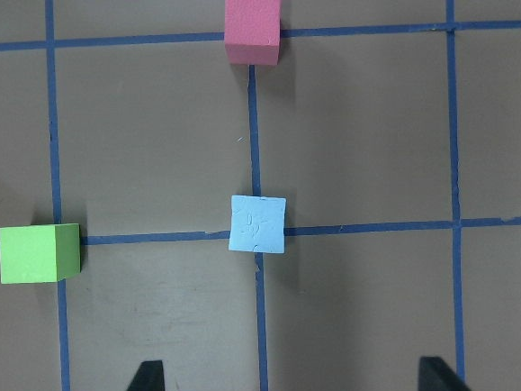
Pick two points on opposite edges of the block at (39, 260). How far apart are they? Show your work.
Physical span: about 5.9 cm
Edges: (38, 225), (41, 281)
Span in pixels = sqrt((41 - 38)^2 + (281 - 225)^2) = 56 px
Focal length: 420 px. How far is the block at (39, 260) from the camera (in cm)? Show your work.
Depth = focal length * physical span / span in pixels = 420 * 5.9 / 56 = 44.2 cm
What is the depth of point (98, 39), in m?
0.50
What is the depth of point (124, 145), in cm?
50.2
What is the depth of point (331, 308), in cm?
50.3
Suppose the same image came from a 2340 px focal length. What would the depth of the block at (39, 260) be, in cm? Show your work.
Depth = focal length * physical span / span in pixels = 2340 * 5.9 / 56 = 246.5 cm
